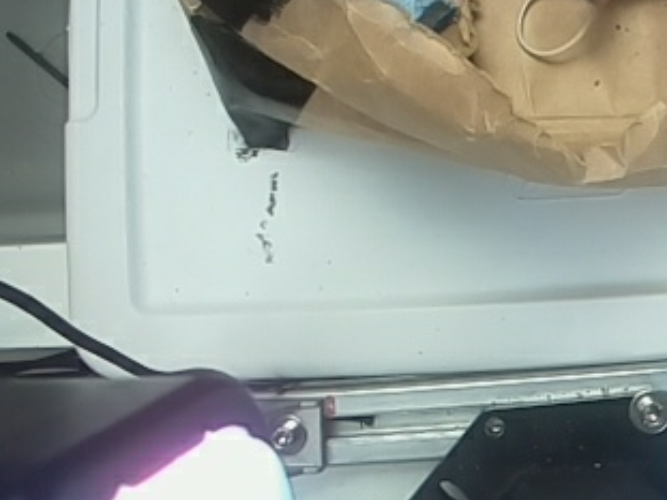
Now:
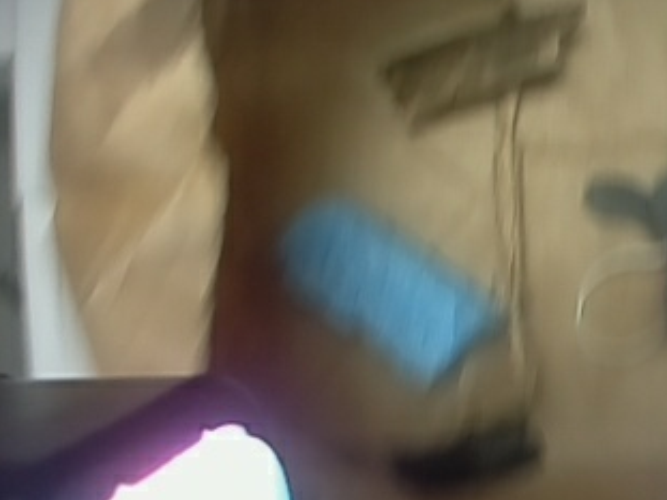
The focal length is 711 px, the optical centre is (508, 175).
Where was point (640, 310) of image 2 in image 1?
[565, 29]
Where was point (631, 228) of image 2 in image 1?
out of view
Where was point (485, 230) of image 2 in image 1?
out of view
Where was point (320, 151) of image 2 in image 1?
out of view
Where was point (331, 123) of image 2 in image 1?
out of view
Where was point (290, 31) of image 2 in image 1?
out of view
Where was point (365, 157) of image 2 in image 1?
out of view
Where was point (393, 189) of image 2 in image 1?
out of view
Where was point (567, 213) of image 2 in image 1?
out of view
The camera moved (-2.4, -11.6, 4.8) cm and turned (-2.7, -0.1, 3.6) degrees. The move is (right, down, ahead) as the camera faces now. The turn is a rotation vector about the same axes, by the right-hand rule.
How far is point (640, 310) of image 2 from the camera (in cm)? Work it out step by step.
Same point in image 1: (565, 29)
Lens distortion: small
With the camera's turn undone = (565, 29) rotated by (2.7, 0.1, -3.6) degrees = (556, -10)
Disparity in y = -10 − 310 = -320 px
Pixels from centre = -10 − 175 = -185 px
Depth = (focal length × move down − pixels from centre × move ahead) / disparity = (711 × (-11.6) − (-185) × 4.8) / (-320) = (-8247.6 − (-888)) / (-320) = -7359.6 / (-320) = 23.0 cm
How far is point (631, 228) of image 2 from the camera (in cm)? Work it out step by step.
Same point in image 1: out of view, so can't triangulate
Depth by eye ≈ 23.2 cm
